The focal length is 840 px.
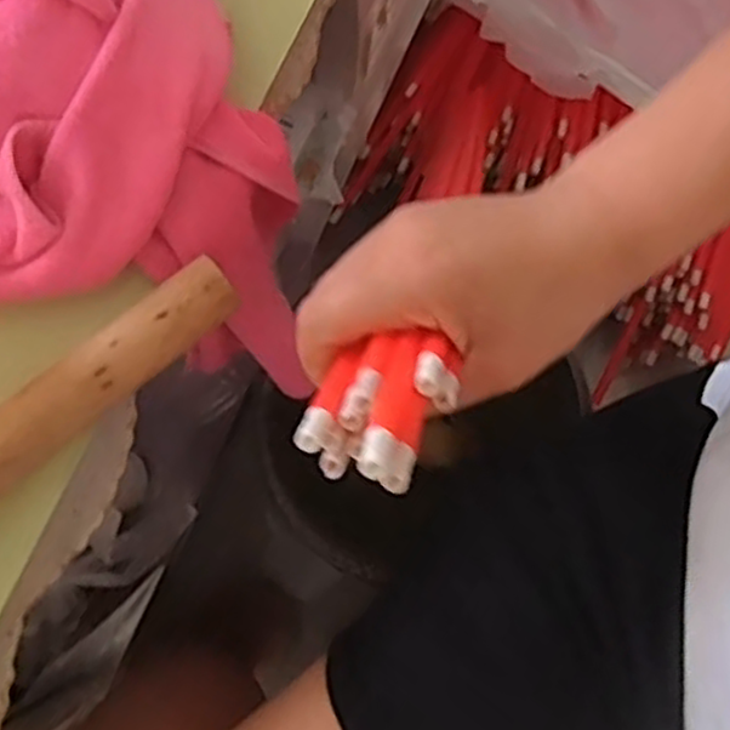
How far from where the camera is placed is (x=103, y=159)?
0.32 meters

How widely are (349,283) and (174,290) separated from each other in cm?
8.5

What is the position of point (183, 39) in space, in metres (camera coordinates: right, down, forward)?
(-0.074, -0.132, 0.329)

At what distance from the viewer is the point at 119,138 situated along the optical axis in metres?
0.32

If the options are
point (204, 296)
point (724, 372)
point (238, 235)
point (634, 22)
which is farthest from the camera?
point (634, 22)

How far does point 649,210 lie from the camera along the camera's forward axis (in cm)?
31.0

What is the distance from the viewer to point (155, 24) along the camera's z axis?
32.1cm

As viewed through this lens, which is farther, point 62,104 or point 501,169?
point 501,169

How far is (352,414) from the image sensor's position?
270mm

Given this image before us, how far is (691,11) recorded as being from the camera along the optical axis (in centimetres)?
69.9

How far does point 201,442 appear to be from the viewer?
2.359ft

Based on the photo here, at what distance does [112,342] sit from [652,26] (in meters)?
0.57

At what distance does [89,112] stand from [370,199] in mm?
538

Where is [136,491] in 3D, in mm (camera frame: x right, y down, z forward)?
(-177, 96, 666)

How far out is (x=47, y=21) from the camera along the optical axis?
302 mm

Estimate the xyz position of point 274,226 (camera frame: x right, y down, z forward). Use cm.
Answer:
(-4.3, -6.7, 39.8)

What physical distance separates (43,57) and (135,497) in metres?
0.42

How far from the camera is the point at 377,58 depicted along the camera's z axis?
82.7cm

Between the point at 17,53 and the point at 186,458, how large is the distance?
44.5 centimetres

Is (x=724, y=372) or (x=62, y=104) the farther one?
(x=724, y=372)

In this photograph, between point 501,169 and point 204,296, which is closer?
point 204,296

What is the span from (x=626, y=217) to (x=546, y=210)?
0.103ft

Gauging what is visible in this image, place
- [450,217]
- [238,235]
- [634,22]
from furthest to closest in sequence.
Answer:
[634,22] > [238,235] > [450,217]
